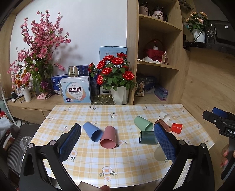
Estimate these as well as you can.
Which is farther out, the rose pot at pixel (118, 94) or the spot at pixel (118, 69)?
rose pot at pixel (118, 94)
How much farther into the scene does the spot at pixel (94, 128) lie than the yellow checked cloth at pixel (117, 158) in inches? Roughly is fine. Leave out the unit.
3
What is the depth value of the spot at pixel (95, 106) in inches? Roughly is fine. Leave out the unit.
28
How far off is the spot at pixel (136, 64) from whoever took this picture in inches? Roughly is fine. Leave out the unit.
23
